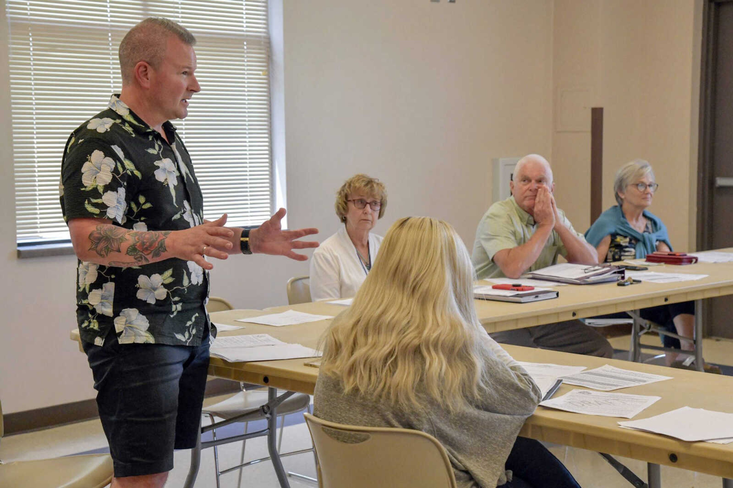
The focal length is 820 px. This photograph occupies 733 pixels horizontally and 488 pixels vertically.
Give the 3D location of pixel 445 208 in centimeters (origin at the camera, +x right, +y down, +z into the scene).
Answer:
(57, -25, 584)

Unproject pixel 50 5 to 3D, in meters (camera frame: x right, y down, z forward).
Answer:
(-1.65, -1.25, 4.27)

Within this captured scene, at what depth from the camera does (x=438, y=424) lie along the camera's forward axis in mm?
1727

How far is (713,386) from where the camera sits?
2.05 meters

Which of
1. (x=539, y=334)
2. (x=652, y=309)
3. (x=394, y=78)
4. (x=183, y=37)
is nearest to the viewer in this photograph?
(x=183, y=37)

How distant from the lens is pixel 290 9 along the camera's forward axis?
16.3ft

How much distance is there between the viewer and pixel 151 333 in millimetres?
2041

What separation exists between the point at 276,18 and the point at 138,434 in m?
3.51

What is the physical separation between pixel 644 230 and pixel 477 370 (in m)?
3.23

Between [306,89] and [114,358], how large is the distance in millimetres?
3320

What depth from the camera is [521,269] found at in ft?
12.7

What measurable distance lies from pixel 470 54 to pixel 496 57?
0.83 feet

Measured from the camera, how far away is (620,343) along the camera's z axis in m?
6.26

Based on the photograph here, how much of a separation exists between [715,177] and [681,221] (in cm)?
41

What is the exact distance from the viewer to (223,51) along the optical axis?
4.94m

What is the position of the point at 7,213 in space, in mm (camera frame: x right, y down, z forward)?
(-1819, -153, 4152)

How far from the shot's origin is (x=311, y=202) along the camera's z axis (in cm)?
519

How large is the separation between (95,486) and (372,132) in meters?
3.55

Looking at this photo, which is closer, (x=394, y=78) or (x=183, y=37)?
(x=183, y=37)

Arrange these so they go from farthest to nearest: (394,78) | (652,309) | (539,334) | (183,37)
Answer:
(394,78)
(652,309)
(539,334)
(183,37)

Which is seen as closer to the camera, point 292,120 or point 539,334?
point 539,334

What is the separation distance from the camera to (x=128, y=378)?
6.64 ft
